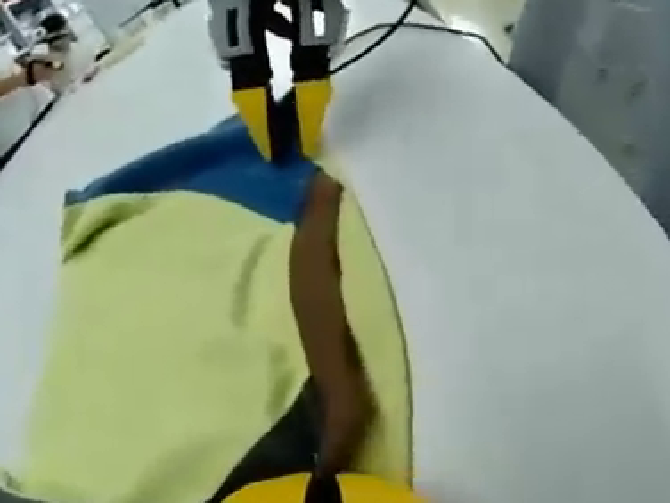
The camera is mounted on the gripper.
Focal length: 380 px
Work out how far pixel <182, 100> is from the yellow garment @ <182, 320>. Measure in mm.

~322 millimeters

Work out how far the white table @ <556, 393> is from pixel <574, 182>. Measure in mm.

~111 millimeters

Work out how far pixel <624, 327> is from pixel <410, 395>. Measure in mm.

~92 millimeters

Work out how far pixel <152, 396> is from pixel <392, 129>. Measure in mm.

~205 millimeters

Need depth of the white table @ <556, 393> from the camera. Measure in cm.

I'd say 11.1 centimeters.

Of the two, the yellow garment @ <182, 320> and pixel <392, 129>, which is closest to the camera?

The yellow garment @ <182, 320> is closer to the camera.

